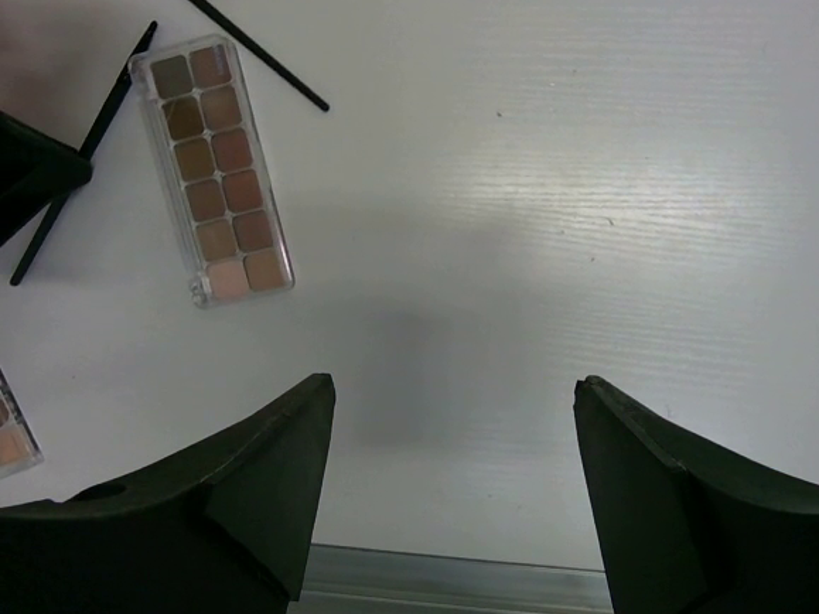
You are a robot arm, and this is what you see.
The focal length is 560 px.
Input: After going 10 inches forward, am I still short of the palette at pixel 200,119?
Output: No.
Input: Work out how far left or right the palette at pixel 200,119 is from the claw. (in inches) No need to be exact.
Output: 5 inches left.
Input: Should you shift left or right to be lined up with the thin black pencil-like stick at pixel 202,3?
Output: Left.
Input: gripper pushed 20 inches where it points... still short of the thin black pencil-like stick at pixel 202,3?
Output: No.
